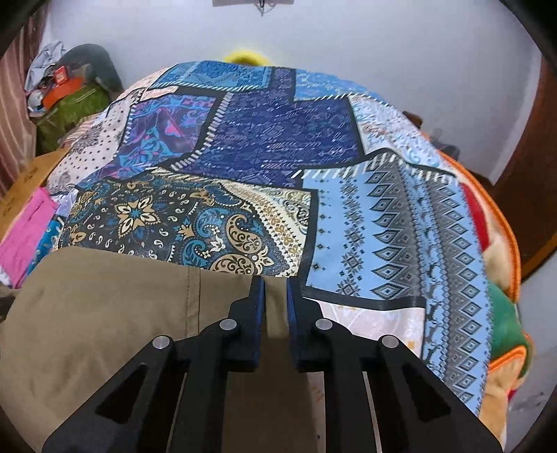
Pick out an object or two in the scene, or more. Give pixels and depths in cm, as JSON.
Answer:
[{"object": "patchwork bedspread", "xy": [279, 139], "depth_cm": 25.8}]

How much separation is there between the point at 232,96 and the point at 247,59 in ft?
2.885

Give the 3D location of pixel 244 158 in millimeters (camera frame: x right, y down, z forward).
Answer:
(-34, -88, 249)

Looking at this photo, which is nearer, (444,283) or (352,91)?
(444,283)

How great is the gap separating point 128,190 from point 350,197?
0.189 m

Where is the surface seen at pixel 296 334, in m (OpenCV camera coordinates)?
(0.009, 0.040, 0.077)

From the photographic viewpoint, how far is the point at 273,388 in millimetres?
92

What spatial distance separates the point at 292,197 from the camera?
0.564 feet

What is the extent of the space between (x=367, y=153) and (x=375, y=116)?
8.7 cm

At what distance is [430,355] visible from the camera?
9.9cm

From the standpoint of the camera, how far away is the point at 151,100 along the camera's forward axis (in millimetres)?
318

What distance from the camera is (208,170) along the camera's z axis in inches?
9.22

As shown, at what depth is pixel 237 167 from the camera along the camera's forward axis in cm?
24.0

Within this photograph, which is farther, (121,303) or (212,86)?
(212,86)

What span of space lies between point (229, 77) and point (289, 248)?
413 mm

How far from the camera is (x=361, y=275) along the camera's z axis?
0.453 ft

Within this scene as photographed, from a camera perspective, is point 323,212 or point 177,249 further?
point 323,212

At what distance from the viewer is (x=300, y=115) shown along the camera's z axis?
0.272m
